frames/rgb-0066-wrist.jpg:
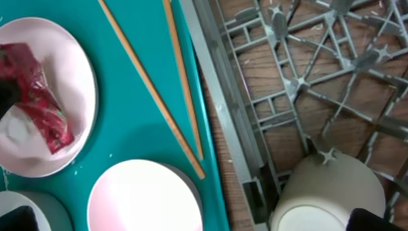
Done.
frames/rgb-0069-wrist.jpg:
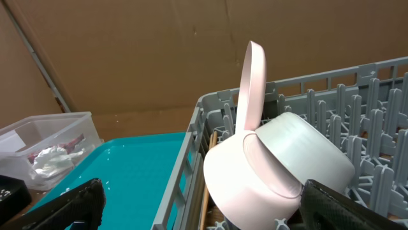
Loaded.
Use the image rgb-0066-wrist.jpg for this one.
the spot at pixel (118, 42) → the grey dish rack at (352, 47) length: 23.9 centimetres
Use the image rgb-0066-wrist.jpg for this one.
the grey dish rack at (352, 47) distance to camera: 28.4 centimetres
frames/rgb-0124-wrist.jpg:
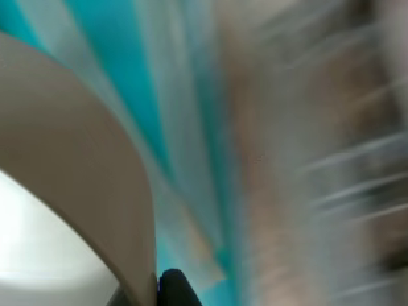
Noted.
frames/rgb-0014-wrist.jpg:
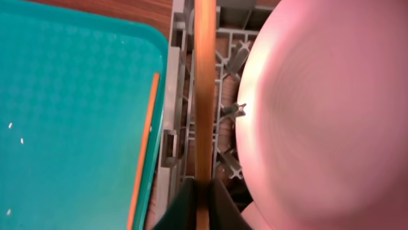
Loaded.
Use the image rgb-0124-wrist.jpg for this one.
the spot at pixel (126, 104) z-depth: 24.5 centimetres
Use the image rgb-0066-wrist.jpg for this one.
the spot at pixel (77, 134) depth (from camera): 36.9 centimetres
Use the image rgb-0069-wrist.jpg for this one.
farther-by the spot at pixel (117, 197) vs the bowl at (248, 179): 18.0 centimetres
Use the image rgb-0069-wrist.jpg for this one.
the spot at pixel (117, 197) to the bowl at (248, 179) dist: 28.5 centimetres
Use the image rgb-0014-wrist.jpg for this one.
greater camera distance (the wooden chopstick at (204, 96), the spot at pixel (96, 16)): the spot at pixel (96, 16)
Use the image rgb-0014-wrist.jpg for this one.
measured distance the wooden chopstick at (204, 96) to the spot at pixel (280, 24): 13.9 centimetres
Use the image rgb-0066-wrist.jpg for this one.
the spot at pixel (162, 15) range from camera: 34.1 centimetres
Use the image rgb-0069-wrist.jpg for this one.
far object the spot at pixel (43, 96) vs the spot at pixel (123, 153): the spot at pixel (43, 96)
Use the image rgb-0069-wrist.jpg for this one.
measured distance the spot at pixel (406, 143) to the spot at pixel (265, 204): 19.4 centimetres
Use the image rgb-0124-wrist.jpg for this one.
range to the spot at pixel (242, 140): 24.3 centimetres
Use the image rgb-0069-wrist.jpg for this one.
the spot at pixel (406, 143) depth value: 24.1 centimetres
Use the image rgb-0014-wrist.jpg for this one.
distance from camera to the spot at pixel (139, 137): 25.8 centimetres
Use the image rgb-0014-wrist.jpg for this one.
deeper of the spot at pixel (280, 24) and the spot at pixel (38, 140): the spot at pixel (38, 140)
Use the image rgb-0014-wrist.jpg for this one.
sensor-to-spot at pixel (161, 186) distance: 15.9 centimetres
